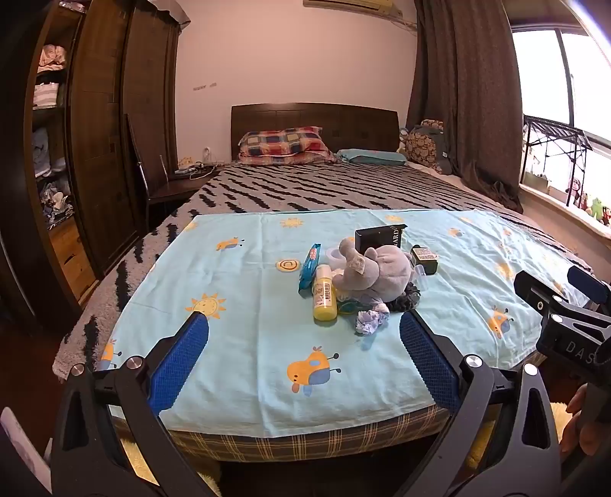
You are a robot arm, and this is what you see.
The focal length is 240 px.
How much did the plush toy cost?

I can't tell the plush toy's price from a photo.

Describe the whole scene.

A bedroom is seen from behind a black gripper with blue textured pads. A light blue sheet with orange and yellow cartoon prints covers the near part of a bed, with a plush toy, a yellow bottle and other small items gathered on it. There is a dark wardrobe on the left and a bright window with a dark curtain on the right.

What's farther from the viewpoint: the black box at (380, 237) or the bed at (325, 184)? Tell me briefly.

Looks like the bed.

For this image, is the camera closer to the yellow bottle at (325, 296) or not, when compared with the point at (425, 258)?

yes

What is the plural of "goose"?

The plural of "goose" is "geese".

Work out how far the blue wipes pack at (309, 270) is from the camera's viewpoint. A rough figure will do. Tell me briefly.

That's 0.34 m.

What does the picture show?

It shows a gripper facing a bed with a plush toy and several small items on a light blue printed sheet.

